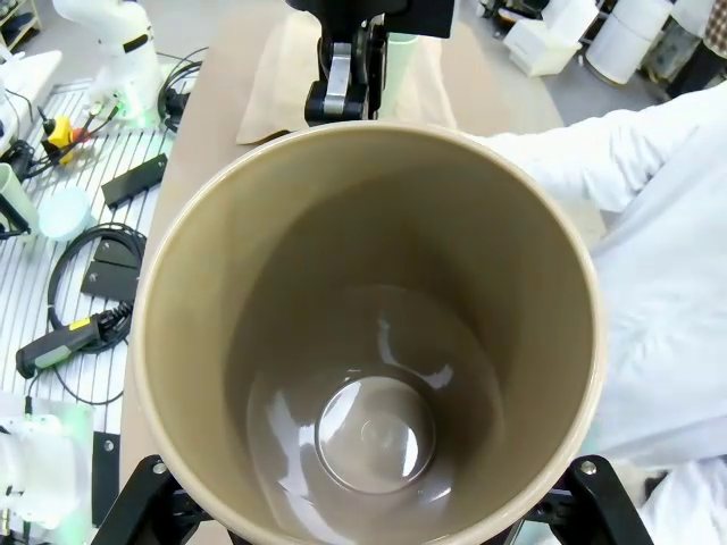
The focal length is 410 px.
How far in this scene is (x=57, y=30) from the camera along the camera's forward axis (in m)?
2.019

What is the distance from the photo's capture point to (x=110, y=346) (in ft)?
1.879

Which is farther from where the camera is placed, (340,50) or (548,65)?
(548,65)

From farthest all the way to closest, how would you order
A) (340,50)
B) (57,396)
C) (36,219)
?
(36,219) > (57,396) > (340,50)

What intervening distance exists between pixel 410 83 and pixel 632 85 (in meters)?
3.136

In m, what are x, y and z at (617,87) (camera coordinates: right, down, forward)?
(1.943, -1.517, 2.561)

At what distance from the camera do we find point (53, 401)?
0.505m

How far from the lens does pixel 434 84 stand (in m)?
0.699

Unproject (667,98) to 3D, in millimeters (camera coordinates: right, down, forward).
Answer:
(2628, -1619, 2689)

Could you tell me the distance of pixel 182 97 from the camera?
771mm

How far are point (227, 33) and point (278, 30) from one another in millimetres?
111

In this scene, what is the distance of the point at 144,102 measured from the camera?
29.66 inches

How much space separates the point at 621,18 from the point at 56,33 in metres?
4.091

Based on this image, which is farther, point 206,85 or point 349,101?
point 206,85

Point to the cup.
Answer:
(375, 342)

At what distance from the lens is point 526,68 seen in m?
2.240

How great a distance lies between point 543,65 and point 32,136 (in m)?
2.643

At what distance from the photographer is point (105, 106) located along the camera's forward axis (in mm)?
712
